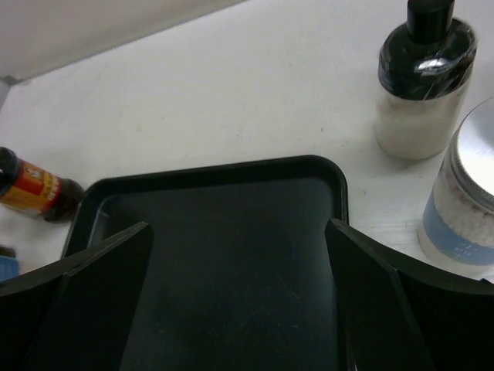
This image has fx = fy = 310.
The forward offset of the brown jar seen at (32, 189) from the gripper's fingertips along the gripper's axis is 0.15 m.
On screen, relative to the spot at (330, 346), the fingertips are higher.
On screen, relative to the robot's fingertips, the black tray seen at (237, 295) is lower.
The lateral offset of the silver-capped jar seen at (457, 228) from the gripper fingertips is 0.12 m right.
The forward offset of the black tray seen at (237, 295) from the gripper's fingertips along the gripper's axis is 0.03 m.
